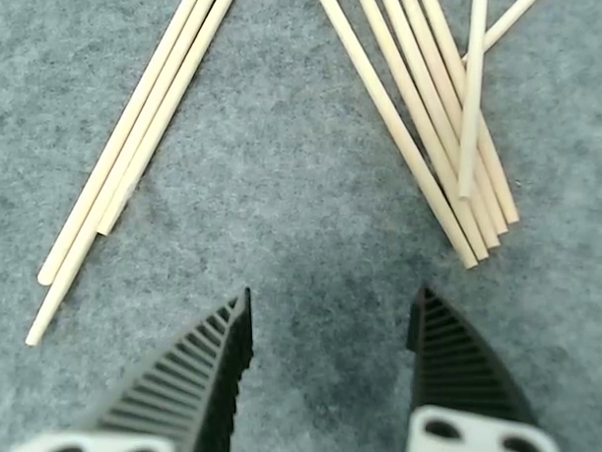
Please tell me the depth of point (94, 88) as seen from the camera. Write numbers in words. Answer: Seventeen centimetres.
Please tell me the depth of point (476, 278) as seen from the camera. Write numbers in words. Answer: Fifteen centimetres.
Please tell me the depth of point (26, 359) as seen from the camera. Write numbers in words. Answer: Fifteen centimetres.
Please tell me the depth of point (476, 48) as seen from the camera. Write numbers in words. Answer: Sixteen centimetres.
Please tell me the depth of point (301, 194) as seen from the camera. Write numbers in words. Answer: Sixteen centimetres.
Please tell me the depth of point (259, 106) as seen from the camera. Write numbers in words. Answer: Seventeen centimetres.
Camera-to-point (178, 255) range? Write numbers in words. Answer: Sixteen centimetres.
